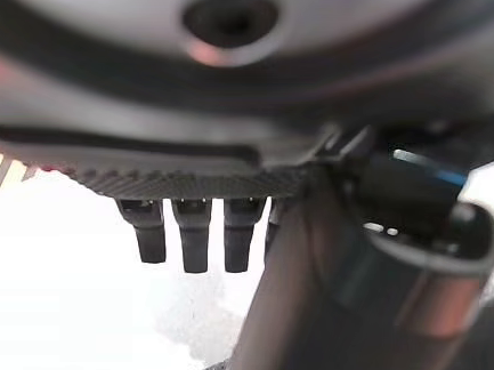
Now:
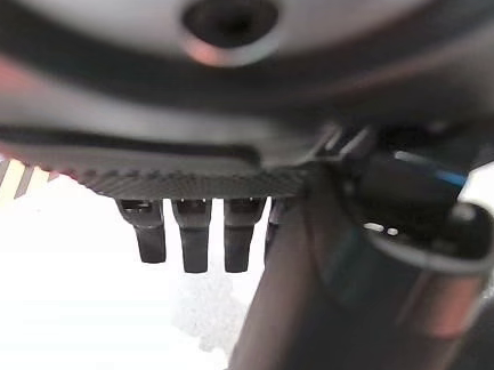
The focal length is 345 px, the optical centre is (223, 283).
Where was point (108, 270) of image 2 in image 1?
[112, 258]
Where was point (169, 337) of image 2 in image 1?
[167, 328]
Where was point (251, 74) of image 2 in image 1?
on the gripper
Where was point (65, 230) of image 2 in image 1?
[71, 216]
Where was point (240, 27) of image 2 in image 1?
on the gripper
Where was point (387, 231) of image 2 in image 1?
on the gripper
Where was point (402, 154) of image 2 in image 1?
on the gripper
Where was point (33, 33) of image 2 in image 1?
on the gripper
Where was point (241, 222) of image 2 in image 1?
on the gripper
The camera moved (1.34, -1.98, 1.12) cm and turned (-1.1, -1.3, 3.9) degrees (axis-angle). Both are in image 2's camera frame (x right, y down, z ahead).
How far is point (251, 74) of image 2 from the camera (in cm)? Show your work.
Same point in image 1: it moves with the camera, so can't triangulate
Depth: about 5.0 cm
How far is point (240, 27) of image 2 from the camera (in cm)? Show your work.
Same point in image 1: it moves with the camera, so can't triangulate
Depth: about 4.7 cm
